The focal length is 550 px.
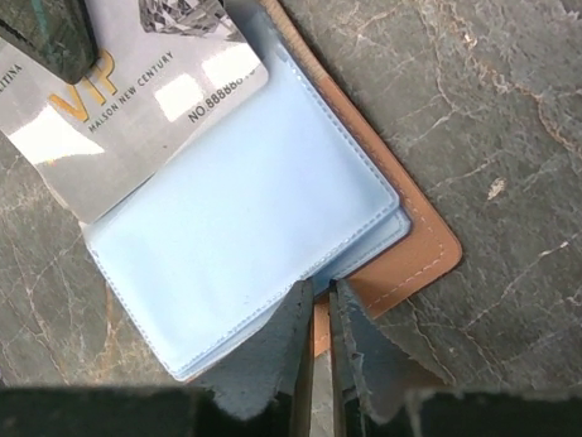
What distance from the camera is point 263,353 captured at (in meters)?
0.093

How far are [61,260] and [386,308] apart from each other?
12.8 centimetres

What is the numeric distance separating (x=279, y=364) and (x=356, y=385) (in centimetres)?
1.5

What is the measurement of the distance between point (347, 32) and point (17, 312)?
0.177 metres

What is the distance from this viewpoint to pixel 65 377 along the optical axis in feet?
0.731

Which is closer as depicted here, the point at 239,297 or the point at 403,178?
the point at 403,178

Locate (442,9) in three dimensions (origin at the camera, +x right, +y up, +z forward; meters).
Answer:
(0.036, 0.050, 0.128)

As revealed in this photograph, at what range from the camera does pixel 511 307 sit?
133 millimetres

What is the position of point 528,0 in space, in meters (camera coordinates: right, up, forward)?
(0.053, 0.049, 0.119)

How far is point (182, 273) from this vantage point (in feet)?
0.558

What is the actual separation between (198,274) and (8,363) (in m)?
0.126

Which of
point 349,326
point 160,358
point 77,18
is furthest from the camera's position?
point 160,358

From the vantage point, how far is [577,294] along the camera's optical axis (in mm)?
125

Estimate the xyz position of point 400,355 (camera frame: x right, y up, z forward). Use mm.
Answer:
(19, -23, 90)

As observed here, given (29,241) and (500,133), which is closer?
(500,133)

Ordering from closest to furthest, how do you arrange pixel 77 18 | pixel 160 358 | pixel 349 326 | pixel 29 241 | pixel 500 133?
pixel 349 326 → pixel 500 133 → pixel 77 18 → pixel 160 358 → pixel 29 241

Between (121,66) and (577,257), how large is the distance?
129mm

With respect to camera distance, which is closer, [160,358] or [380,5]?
[380,5]

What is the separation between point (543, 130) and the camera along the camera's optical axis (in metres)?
0.122

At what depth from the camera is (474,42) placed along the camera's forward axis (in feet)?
0.414

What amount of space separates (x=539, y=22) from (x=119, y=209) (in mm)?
130

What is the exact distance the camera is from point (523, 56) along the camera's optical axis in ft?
0.399

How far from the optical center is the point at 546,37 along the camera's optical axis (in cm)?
11.9
